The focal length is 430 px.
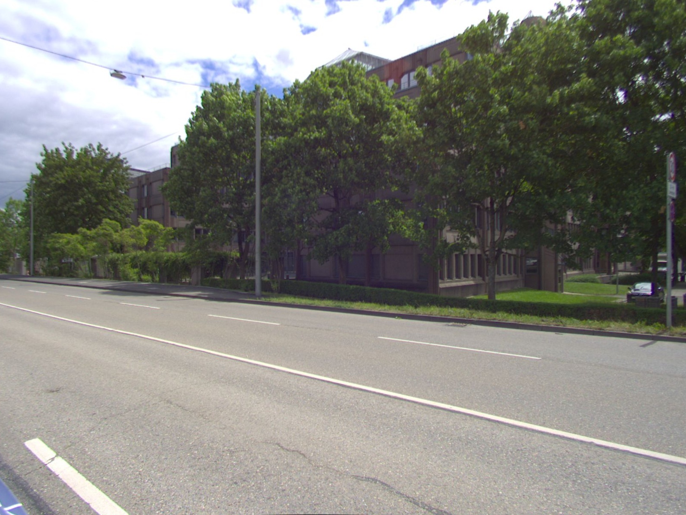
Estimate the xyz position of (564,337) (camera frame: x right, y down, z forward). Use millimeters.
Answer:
(4599, 1610, 9221)

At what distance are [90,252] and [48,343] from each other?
3512 cm

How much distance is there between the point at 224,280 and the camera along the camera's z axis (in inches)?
1211

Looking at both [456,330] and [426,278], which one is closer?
[456,330]

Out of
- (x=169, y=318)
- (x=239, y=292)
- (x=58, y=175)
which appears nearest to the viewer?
(x=169, y=318)

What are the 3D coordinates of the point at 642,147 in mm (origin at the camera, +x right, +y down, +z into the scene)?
(10227, -3666, 15296)

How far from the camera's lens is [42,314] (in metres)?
12.3

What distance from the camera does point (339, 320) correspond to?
38.5ft

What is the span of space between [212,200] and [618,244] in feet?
63.0

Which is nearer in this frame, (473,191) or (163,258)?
(473,191)

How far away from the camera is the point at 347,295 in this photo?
21.3 meters

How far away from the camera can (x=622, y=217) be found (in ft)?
50.6

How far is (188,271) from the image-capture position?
100.0 ft

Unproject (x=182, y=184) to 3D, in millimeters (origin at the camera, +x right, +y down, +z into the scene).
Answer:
(-9223, -4076, 24126)

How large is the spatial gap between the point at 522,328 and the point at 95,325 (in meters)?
10.1

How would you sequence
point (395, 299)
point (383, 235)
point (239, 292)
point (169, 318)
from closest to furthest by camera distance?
point (169, 318)
point (395, 299)
point (239, 292)
point (383, 235)

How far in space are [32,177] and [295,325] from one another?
56242 millimetres

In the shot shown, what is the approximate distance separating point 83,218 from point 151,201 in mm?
11336

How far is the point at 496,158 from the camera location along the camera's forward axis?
15.4 metres

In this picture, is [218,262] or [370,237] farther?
[218,262]

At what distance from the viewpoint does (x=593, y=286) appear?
4319 cm

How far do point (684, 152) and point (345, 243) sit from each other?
1259 cm

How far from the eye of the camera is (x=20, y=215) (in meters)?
49.6
